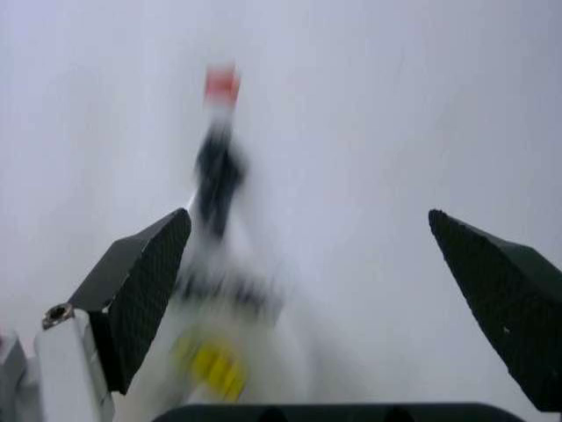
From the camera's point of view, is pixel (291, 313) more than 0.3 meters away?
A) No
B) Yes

B

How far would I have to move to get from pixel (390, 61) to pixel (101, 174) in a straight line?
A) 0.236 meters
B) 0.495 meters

B

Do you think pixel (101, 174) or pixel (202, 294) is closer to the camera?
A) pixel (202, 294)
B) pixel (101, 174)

A

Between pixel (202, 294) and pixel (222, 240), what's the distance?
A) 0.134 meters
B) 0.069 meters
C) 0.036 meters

B

